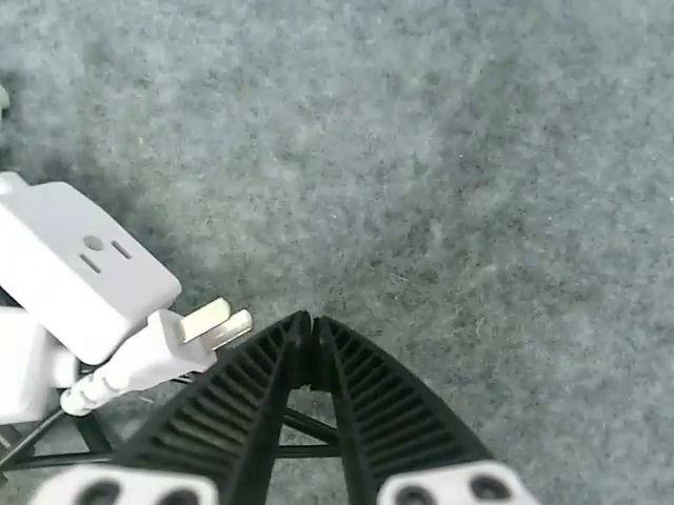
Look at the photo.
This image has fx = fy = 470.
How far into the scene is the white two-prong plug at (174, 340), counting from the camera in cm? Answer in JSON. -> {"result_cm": 12.0}
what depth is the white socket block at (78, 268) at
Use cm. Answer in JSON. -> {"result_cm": 12.4}
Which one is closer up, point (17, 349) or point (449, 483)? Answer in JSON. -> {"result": "point (449, 483)"}
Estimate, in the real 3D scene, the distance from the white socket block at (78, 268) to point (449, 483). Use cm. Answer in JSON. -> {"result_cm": 10.4}
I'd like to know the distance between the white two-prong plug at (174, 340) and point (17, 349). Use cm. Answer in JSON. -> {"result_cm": 4.4}
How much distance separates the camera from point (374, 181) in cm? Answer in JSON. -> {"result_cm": 15.6}
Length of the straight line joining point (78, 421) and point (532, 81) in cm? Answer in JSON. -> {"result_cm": 18.2}
